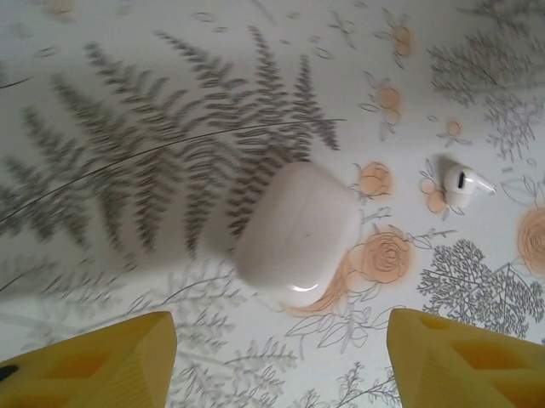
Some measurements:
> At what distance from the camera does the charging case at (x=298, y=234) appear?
Estimated at 13.8 cm.
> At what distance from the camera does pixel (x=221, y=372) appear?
Estimated at 14.8 cm.
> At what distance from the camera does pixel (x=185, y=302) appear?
Estimated at 14.5 cm.
